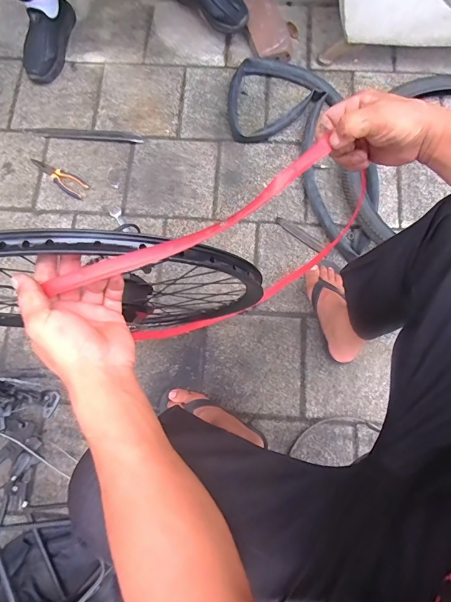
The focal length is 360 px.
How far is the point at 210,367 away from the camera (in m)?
0.885

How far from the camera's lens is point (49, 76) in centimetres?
101.6

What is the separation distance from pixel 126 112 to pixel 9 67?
0.382 meters

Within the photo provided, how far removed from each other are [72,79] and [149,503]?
1.176 meters

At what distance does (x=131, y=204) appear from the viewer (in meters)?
0.981

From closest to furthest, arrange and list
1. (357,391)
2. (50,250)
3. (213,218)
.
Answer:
(50,250) < (357,391) < (213,218)

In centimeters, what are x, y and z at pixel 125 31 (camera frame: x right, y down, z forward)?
(-30.0, -80.8, 108.6)

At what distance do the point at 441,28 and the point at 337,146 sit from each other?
2.673ft

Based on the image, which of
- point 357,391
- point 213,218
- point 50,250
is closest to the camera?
point 50,250

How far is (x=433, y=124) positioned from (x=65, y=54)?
1100 millimetres

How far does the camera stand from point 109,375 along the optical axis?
0.342 m

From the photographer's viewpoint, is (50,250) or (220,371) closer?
(50,250)

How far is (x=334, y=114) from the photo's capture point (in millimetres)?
432

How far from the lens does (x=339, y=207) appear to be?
955 mm

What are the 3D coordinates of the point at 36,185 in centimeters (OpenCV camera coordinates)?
(-52.0, -31.8, 99.5)

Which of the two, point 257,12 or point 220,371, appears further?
point 257,12

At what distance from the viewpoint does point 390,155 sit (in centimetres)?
44.1

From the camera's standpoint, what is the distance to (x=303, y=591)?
0.357 meters

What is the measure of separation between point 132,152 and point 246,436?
31.58 inches

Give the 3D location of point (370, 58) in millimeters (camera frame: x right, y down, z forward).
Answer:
(406, -681, 1016)

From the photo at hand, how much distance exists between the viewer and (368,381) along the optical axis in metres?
0.870

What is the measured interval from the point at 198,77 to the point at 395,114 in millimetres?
843

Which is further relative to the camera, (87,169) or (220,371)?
(87,169)
